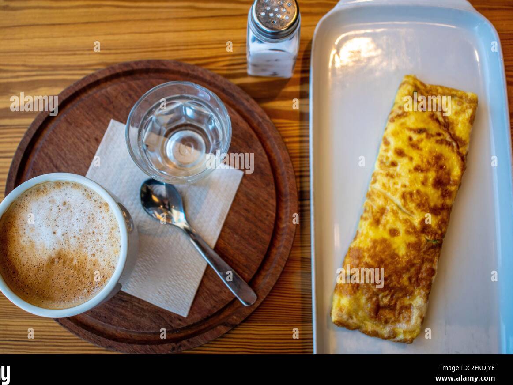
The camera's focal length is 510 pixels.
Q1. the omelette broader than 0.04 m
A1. yes

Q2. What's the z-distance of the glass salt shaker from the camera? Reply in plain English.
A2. The camera sees the glass salt shaker at a depth of 0.381 m.

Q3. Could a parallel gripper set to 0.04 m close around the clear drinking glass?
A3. no

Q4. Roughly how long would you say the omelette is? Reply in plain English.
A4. Based on the photo, the length of the omelette is estimated at 0.209 m.

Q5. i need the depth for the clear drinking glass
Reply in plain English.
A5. In this image, the depth of the clear drinking glass is roughly 0.421 m.

